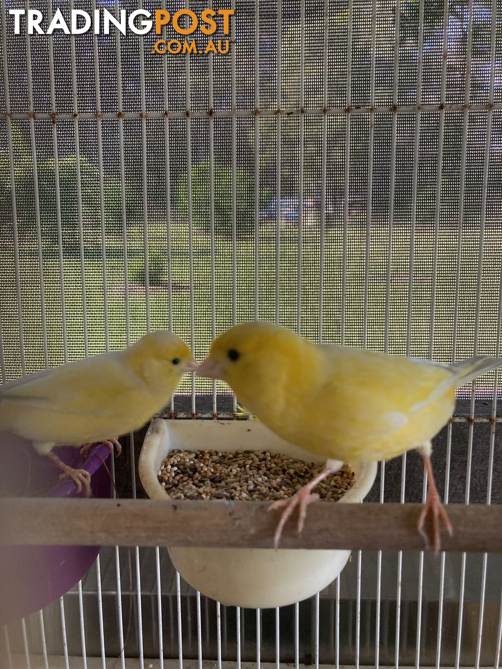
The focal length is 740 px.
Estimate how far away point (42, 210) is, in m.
0.389
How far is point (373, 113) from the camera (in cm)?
36.0
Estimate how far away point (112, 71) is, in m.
0.367
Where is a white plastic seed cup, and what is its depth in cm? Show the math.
Position in the image: (237, 562)
Edge pixels: (159, 418), (304, 599)
Apparent span = sqrt((304 - 159)^2 + (599 - 418)^2) = 232 px
Actual span: about 10.3 cm
Depth = focal length * actual span / apparent span = 740 * 10.3 / 232 = 32.9 cm
